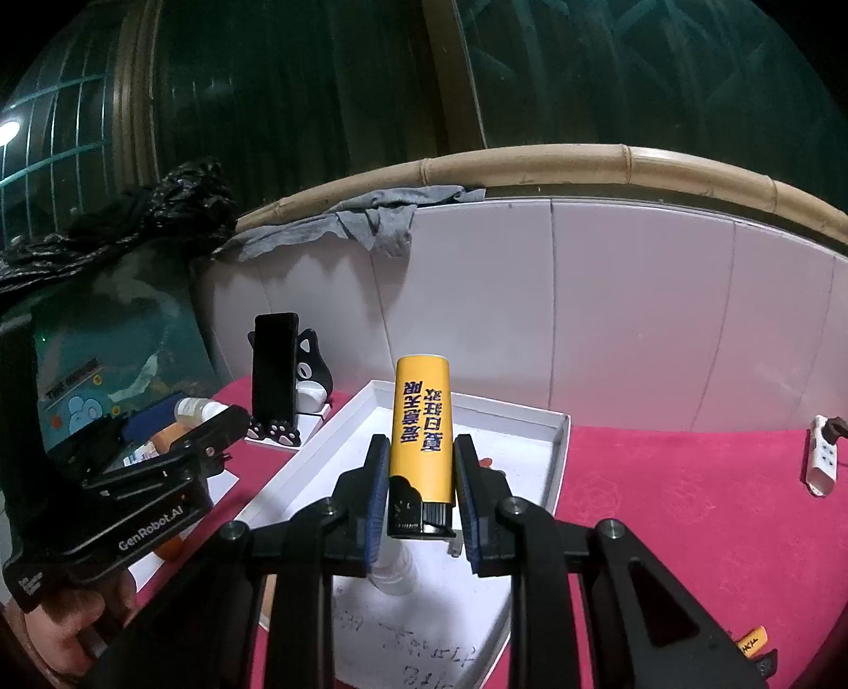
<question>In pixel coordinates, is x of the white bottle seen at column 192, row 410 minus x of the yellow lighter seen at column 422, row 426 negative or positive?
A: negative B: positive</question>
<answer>A</answer>
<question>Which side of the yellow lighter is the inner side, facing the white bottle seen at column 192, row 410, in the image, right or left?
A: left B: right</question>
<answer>A</answer>
